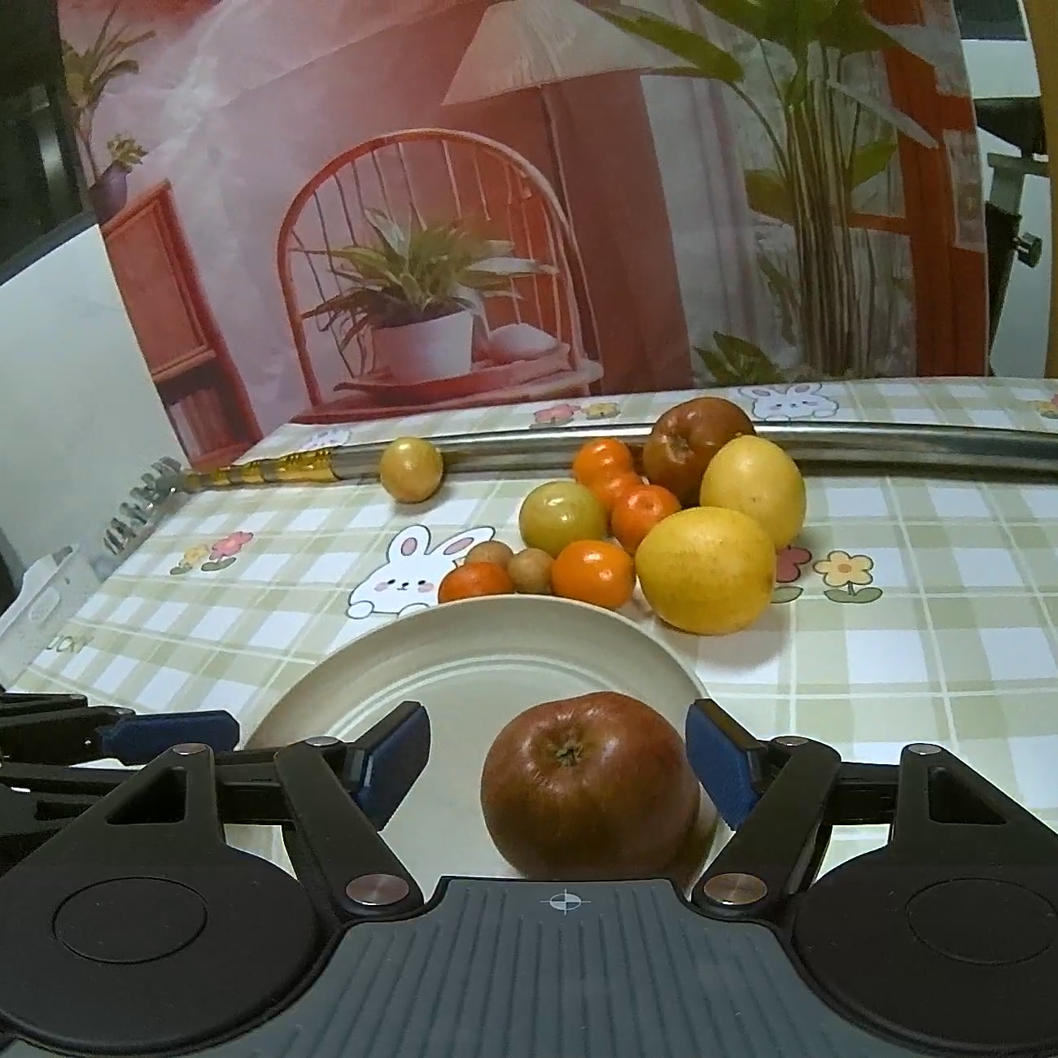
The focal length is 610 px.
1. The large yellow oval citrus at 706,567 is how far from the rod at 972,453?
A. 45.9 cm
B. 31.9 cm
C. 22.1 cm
C
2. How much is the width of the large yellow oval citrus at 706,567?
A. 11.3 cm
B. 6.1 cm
B
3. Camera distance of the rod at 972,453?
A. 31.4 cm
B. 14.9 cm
A
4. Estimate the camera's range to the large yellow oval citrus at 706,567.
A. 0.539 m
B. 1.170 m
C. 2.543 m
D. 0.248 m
D
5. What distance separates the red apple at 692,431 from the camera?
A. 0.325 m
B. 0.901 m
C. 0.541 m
A
